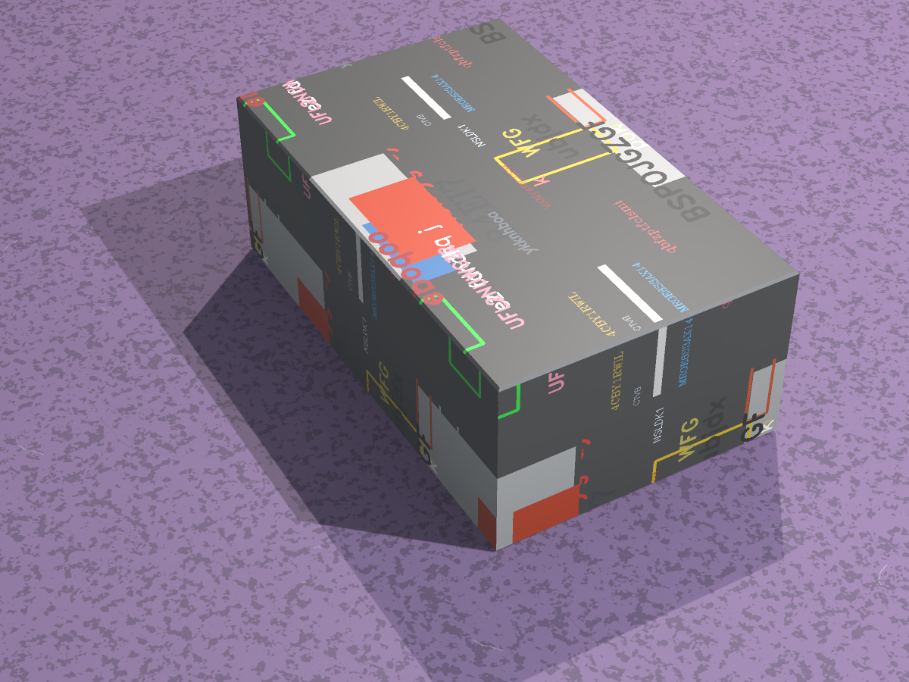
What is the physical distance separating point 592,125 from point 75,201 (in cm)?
19.8

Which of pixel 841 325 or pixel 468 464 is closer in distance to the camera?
pixel 468 464

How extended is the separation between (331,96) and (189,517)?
0.488 ft

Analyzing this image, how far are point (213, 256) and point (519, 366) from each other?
177mm

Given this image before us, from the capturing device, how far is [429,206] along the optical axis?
53.2 centimetres

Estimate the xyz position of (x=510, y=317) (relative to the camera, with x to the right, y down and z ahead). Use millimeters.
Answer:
(15, -7, 492)

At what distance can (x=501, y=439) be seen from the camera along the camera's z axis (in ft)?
1.58

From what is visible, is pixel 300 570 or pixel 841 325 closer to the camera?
pixel 300 570

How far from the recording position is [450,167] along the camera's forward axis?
1.796 ft

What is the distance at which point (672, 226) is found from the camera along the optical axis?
20.62 inches

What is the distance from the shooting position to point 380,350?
1.767 feet

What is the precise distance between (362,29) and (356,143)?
18.8 centimetres

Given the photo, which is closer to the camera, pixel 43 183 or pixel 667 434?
pixel 667 434

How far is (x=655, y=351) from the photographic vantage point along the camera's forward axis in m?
0.49

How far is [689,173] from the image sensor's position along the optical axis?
0.65 m

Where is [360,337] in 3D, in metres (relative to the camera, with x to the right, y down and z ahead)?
(-0.029, -0.001, 0.550)

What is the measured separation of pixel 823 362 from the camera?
57.2 centimetres
